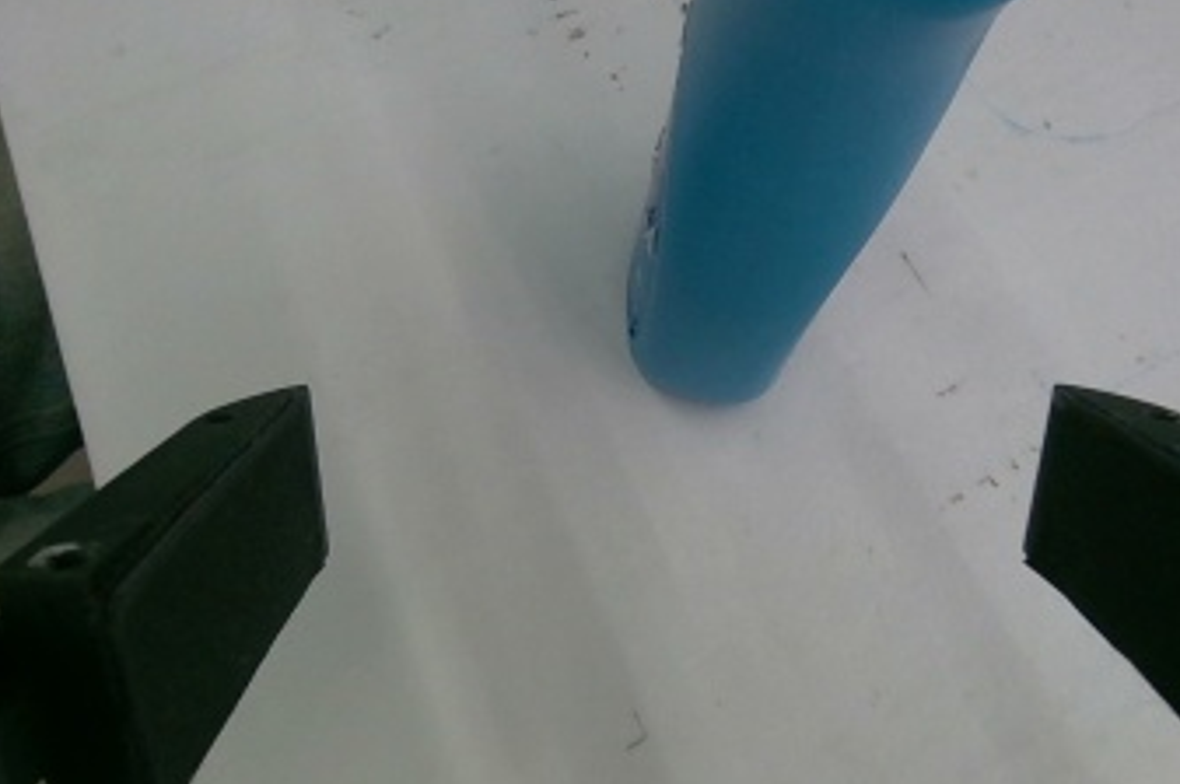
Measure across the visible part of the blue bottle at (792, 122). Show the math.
Actual size ≈ 4.3 cm
Edges: (683, 48), (894, 192)
Apparent size = √((894 - 683)² + (192 - 48)²) = 255 px
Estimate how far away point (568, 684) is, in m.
0.186
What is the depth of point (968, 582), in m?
0.200
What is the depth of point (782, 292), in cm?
15.4
